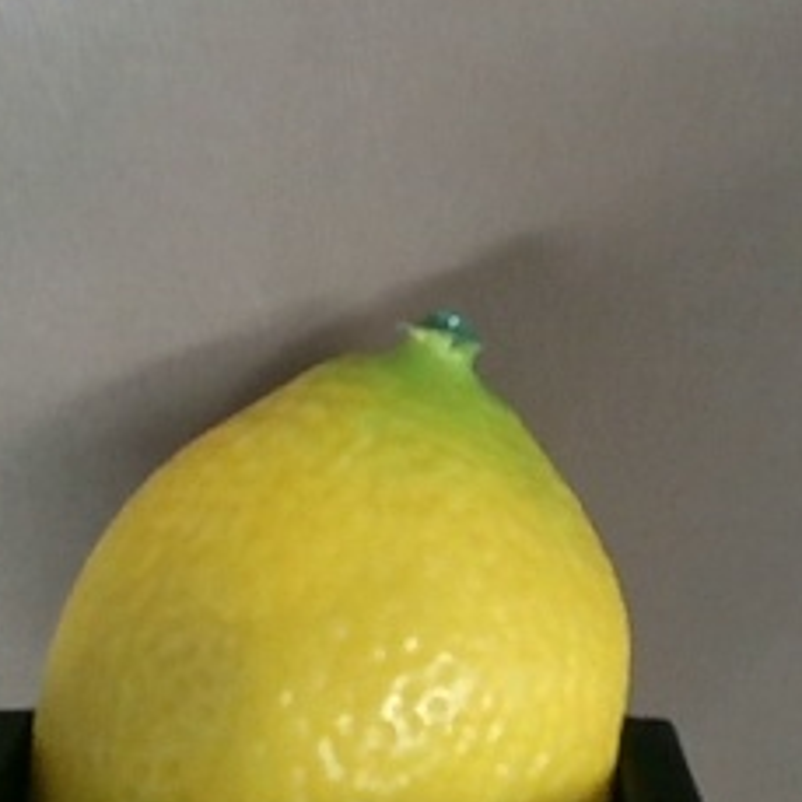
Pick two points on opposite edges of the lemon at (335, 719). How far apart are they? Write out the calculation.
True size ≈ 6.1 cm
Edges: (36, 719), (618, 719)
Size in pixels = 618 - 36 = 582 px
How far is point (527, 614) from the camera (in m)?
0.137
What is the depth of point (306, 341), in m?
0.171
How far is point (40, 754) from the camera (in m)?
0.143
